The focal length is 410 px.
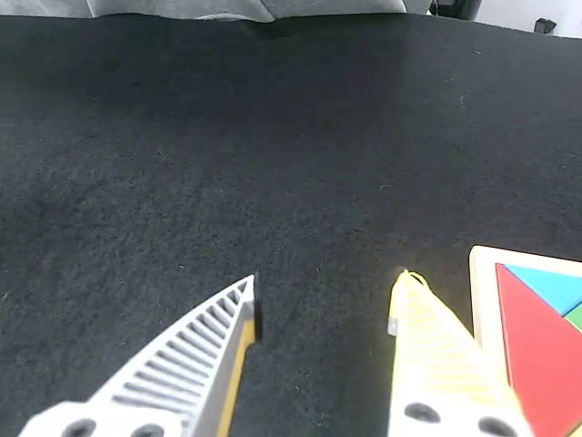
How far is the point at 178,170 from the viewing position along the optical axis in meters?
0.27

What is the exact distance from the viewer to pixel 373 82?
0.32 m

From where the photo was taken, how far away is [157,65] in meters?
0.35

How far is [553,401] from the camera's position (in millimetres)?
175

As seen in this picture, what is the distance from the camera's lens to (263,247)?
0.23 meters

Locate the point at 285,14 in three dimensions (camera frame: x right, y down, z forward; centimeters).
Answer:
(0.4, -19.4, 40.5)

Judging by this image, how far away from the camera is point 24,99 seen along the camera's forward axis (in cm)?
32.7

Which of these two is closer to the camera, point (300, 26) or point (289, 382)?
point (289, 382)

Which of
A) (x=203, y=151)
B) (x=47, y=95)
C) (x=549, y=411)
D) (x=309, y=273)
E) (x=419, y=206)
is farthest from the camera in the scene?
(x=47, y=95)

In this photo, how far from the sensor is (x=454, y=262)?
22.3 centimetres

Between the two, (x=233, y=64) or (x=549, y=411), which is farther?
(x=233, y=64)

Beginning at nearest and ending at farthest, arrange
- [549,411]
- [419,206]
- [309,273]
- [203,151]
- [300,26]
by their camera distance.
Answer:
[549,411] < [309,273] < [419,206] < [203,151] < [300,26]

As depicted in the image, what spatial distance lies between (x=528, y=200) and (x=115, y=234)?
0.24 meters

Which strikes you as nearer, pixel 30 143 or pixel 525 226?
pixel 525 226

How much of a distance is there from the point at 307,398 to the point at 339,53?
279 millimetres

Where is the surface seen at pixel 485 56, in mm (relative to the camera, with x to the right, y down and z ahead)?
(167, -128, 341)

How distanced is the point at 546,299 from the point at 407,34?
26.0 cm

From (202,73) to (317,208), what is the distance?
0.563 feet

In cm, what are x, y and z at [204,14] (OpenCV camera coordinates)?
(-7.7, -19.8, 41.2)

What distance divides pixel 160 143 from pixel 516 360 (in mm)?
245

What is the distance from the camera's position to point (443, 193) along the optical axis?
252 mm

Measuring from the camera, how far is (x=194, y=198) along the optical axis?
0.26 metres

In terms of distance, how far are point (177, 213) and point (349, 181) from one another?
10.8 centimetres
